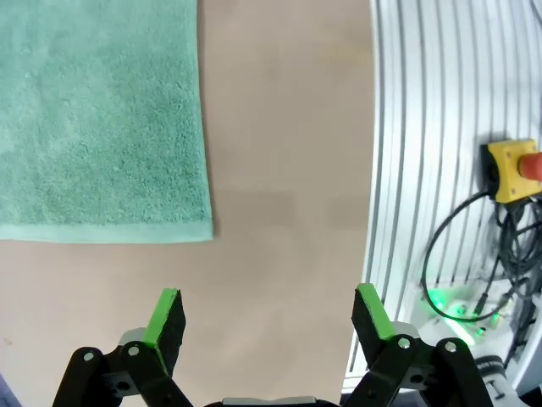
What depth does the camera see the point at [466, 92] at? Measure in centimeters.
approximately 33.5 centimeters
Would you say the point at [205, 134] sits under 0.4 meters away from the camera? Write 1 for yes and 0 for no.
1
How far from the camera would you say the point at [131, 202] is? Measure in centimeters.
approximately 24.4 centimeters
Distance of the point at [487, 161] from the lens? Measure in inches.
approximately 13.7 inches
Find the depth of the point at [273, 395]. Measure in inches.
approximately 12.2 inches
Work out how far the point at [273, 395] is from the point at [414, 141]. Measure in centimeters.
approximately 35.5 centimeters
